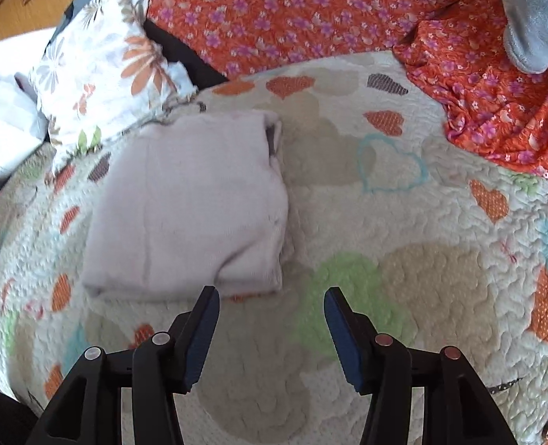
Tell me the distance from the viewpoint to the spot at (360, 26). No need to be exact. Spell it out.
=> Thirty-eight centimetres.
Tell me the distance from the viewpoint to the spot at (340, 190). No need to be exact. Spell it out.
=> Twenty-four centimetres.
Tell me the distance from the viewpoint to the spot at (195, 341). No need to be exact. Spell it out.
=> Seven centimetres.
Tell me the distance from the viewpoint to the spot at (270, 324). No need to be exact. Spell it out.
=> Seventeen centimetres.
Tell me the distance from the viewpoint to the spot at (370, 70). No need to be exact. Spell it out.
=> Thirty-seven centimetres.
